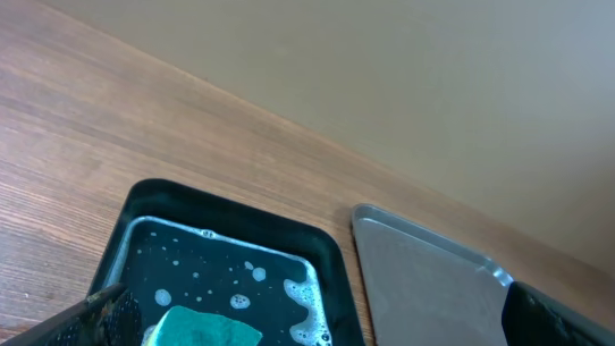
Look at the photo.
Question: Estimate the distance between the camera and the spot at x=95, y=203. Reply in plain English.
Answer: Its depth is about 303 millimetres.

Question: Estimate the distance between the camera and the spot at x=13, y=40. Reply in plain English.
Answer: Its depth is about 420 millimetres.

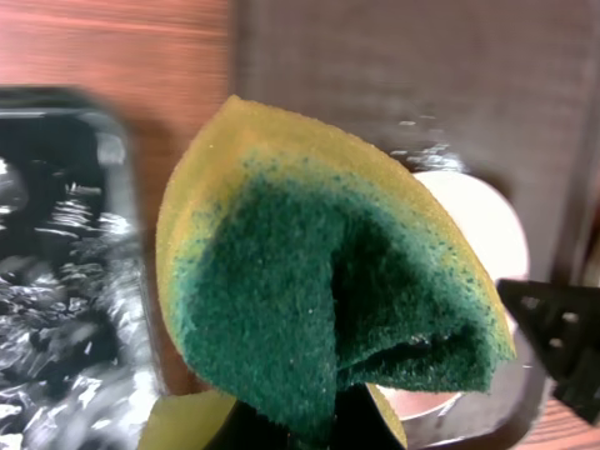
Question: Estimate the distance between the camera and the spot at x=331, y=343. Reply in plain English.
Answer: Its depth is about 67 millimetres.

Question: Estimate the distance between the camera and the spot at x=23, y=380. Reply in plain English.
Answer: Its depth is about 227 millimetres.

